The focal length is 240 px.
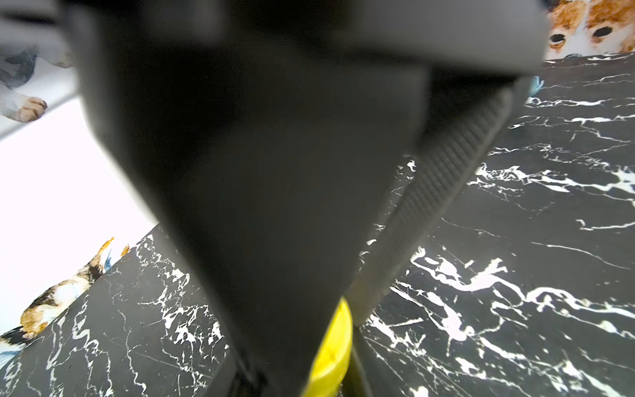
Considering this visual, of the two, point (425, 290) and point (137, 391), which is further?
point (137, 391)

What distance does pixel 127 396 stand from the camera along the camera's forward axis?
0.256 metres

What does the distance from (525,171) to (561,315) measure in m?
0.149

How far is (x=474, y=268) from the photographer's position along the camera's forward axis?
0.228 meters

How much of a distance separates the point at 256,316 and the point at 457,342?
0.721 feet

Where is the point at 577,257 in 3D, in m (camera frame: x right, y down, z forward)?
(0.211, 0.045, 0.210)

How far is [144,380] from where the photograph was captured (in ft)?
0.859

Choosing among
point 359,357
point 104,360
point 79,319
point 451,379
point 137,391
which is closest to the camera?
point 359,357

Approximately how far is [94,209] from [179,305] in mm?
290

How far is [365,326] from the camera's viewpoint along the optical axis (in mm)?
225

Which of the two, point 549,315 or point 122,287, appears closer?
point 549,315

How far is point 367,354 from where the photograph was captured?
0.076 m

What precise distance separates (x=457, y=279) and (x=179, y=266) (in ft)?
1.238

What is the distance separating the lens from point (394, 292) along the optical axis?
236mm

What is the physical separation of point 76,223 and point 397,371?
56.2 centimetres

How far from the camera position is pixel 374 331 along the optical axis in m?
0.220

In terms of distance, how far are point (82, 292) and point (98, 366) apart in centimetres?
21.2

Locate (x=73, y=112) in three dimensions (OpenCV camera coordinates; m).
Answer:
(-0.419, -0.138, 0.375)

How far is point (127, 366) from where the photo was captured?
0.280 meters

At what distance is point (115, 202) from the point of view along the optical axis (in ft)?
1.481

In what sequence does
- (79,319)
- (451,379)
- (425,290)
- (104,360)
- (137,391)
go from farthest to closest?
(79,319), (104,360), (137,391), (425,290), (451,379)

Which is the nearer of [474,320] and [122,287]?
[474,320]

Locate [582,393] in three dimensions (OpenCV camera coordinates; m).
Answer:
(0.164, 0.113, 0.163)
